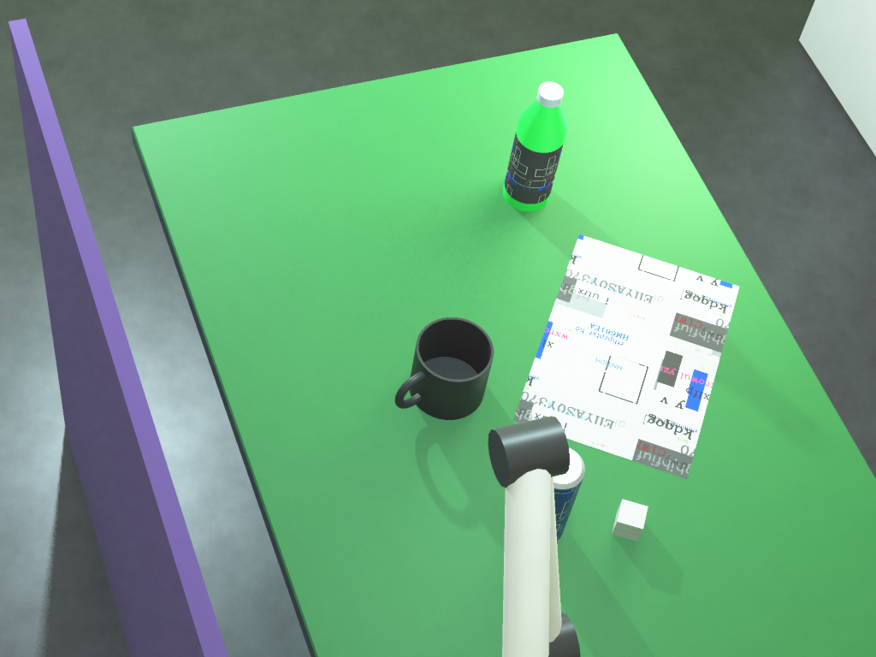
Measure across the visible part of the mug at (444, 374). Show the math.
Real span ~ 11.6 cm
Endpoints: (433, 416), (460, 318)
Apparent span = sqrt((460 - 433)**2 + (416 - 318)**2) = 102 px
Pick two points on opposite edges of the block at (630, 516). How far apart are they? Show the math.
Real span ~ 4.0 cm
Endpoints: (625, 537), (634, 503)
Apparent span = sqrt((634 - 625)**2 + (537 - 503)**2) = 35 px
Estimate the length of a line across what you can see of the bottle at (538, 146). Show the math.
Real span ~ 5.8 cm
Endpoints: (514, 140), (560, 152)
Apparent span = sqrt((560 - 514)**2 + (152 - 140)**2) = 48 px
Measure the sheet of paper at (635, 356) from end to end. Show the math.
Real span ~ 21.0 cm
Endpoints: (545, 326), (713, 382)
Apparent span = sqrt((713 - 545)**2 + (382 - 326)**2) = 177 px
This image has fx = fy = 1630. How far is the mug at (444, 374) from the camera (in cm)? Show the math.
Distance = focal length * real span / apparent span = 1630 * 11.6 / 102 = 185.4 cm
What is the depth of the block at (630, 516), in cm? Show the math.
Distance = focal length * real span / apparent span = 1630 * 4.0 / 35 = 186.3 cm
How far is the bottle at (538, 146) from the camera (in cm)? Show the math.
Distance = focal length * real span / apparent span = 1630 * 5.8 / 48 = 197.0 cm
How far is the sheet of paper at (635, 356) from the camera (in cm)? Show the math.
Distance = focal length * real span / apparent span = 1630 * 21.0 / 177 = 193.4 cm
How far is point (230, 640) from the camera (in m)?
2.414
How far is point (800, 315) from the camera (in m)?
2.889
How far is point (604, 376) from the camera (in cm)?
193.0
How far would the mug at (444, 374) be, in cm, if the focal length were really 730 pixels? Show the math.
Distance = focal length * real span / apparent span = 730 * 11.6 / 102 = 83.0 cm
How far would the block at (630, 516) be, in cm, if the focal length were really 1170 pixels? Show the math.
Distance = focal length * real span / apparent span = 1170 * 4.0 / 35 = 133.7 cm
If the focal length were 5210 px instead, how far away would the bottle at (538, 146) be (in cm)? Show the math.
Distance = focal length * real span / apparent span = 5210 * 5.8 / 48 = 629.5 cm
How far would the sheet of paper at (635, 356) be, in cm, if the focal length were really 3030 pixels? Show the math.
Distance = focal length * real span / apparent span = 3030 * 21.0 / 177 = 359.5 cm
